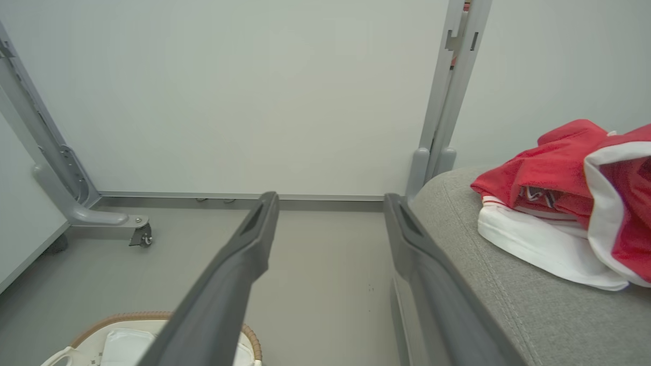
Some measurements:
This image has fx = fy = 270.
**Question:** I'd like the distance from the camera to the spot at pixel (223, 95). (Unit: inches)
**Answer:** Approx. 23.9 inches

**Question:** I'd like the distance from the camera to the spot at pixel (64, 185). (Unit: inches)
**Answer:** Approx. 27.2 inches

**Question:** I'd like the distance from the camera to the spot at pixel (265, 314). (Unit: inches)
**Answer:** Approx. 22.3 inches

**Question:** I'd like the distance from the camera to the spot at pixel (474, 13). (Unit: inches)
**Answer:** Approx. 20.1 inches

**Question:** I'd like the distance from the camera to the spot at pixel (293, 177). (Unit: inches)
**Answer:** Approx. 29.1 inches

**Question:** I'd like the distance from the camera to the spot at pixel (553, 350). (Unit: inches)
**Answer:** Approx. 8.0 inches

